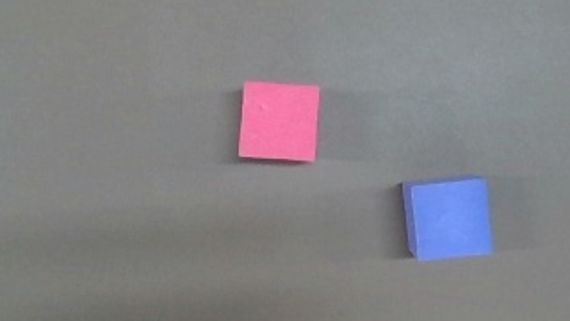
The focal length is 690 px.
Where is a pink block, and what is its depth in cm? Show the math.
Pixel: (278, 111)
Opposite edges: (277, 160), (282, 83)
Span in pixels = √((282 − 277)² + (160 − 83)²) = 77 px
Physical span ≈ 5.9 cm
Depth = focal length × physical span / span in pixels = 690 × 5.9 / 77 = 52.9 cm
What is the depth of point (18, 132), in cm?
59.3
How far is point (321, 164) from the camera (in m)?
0.596
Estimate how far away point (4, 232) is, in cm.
59.7
